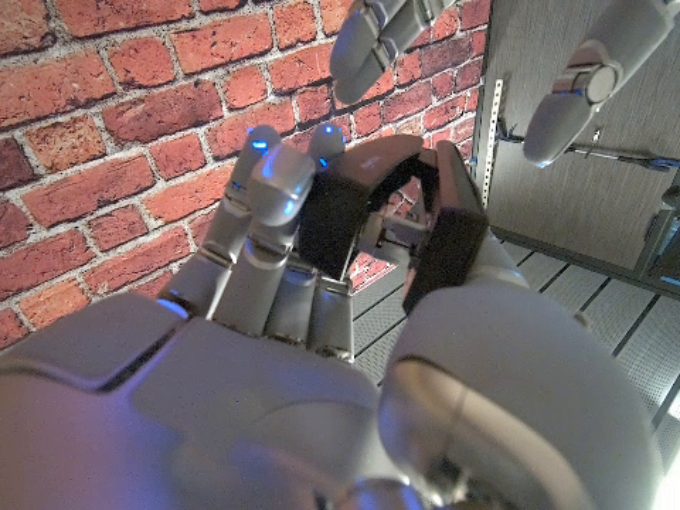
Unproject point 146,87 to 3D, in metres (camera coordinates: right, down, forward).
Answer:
(-0.305, -0.244, 0.479)

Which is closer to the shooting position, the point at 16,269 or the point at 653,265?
the point at 16,269

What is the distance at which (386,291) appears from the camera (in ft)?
6.219

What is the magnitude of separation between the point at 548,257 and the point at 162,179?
2.076m

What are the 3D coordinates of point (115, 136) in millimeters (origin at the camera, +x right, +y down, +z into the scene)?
(-353, -171, 471)

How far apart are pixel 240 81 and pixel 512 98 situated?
179.6 cm

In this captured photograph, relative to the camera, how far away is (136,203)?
0.518m

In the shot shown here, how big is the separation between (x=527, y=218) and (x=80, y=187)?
2.209 metres

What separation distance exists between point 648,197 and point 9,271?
2.207 m

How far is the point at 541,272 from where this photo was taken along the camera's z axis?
1848 mm

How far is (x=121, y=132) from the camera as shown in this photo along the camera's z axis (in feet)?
1.555

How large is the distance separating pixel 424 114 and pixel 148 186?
2.323ft

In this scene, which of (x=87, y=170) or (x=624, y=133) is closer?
(x=87, y=170)

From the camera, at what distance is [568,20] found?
5.102 feet

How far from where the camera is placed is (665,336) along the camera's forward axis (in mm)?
1453

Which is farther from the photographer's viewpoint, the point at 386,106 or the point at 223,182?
the point at 386,106

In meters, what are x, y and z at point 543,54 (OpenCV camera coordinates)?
(0.988, -0.909, 1.681)

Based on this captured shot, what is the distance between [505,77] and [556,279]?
105.7 centimetres

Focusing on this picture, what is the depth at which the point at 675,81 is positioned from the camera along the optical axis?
4.597 feet

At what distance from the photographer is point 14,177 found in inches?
16.15

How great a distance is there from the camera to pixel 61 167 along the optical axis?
1.443 feet

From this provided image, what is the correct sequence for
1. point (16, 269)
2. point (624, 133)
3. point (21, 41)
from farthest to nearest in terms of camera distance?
point (624, 133)
point (16, 269)
point (21, 41)

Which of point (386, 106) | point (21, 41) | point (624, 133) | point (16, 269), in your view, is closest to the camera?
point (21, 41)
